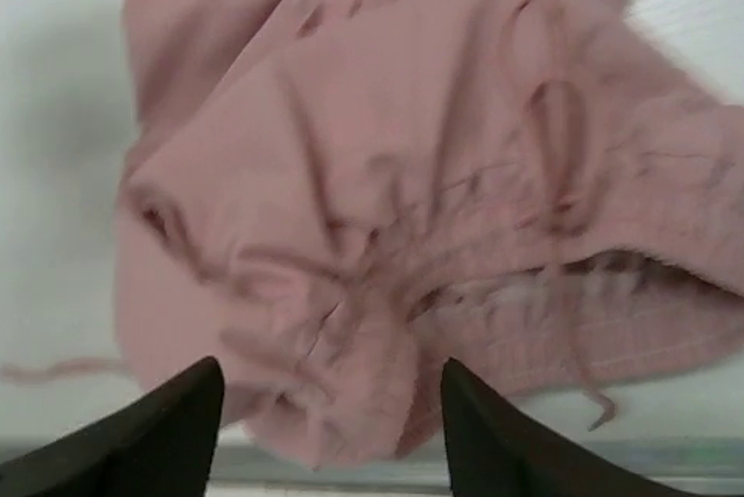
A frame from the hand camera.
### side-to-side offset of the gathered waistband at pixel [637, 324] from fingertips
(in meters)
right 0.148 meters

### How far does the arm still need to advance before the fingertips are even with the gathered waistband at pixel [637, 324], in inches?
4.1 inches

